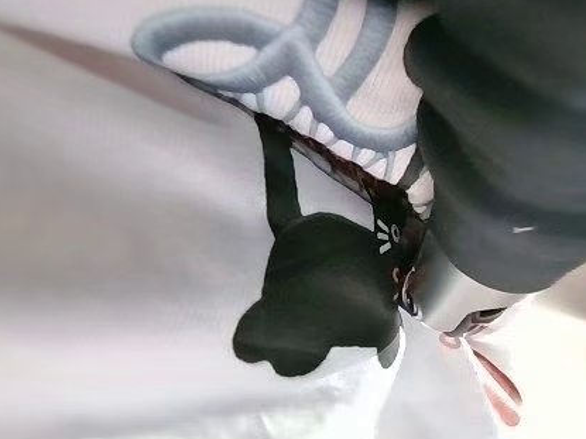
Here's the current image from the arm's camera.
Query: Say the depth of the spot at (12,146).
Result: It's 3.9 inches away.
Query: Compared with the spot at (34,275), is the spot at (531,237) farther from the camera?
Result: nope
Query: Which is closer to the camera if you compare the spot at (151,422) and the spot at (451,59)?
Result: The spot at (451,59) is closest.
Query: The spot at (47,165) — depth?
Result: The depth is 3.9 inches.
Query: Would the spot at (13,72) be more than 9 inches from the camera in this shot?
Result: nope
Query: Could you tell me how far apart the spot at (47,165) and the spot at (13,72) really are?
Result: Somewhere around 0.7 inches.
